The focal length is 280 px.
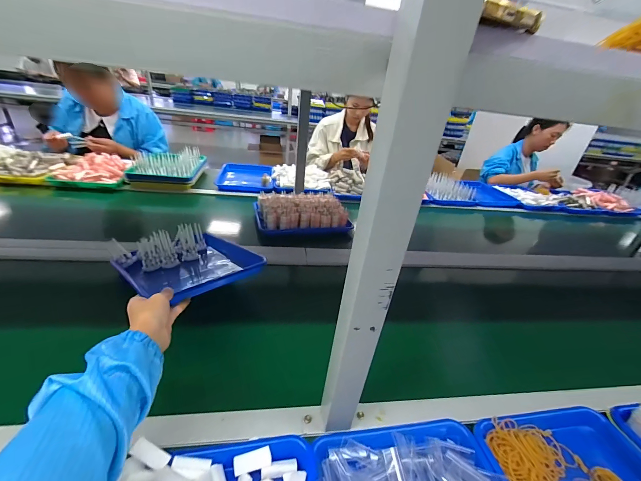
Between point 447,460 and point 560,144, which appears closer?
point 447,460

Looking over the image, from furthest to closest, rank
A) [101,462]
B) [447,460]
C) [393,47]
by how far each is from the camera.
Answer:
[447,460], [101,462], [393,47]

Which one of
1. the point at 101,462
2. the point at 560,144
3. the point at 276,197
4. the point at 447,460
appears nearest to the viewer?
the point at 101,462

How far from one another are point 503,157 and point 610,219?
1.926 feet

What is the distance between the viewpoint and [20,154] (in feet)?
3.49

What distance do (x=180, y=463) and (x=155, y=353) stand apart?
0.444 ft

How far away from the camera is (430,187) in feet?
4.51

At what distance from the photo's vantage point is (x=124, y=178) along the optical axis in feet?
3.46

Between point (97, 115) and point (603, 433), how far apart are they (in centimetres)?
186.3

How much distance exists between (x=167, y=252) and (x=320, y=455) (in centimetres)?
54.1

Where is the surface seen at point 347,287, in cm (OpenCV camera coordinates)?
(3.0, 5.4, 32.1)

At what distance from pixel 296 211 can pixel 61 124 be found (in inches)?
49.04

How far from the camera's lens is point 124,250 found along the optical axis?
67.7 cm

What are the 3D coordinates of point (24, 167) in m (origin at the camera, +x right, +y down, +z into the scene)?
(-1.059, -0.260, 1.011)

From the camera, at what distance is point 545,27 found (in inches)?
73.00

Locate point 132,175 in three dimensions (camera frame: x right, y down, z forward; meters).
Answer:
(-0.692, -0.238, 1.041)

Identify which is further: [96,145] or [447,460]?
[96,145]

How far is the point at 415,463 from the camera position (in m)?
0.36

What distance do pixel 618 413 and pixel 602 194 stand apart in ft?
5.08

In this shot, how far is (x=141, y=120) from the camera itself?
1.29m

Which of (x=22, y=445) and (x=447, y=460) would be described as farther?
(x=447, y=460)

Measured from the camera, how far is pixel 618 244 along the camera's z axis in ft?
5.88

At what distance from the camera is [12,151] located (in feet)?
3.57
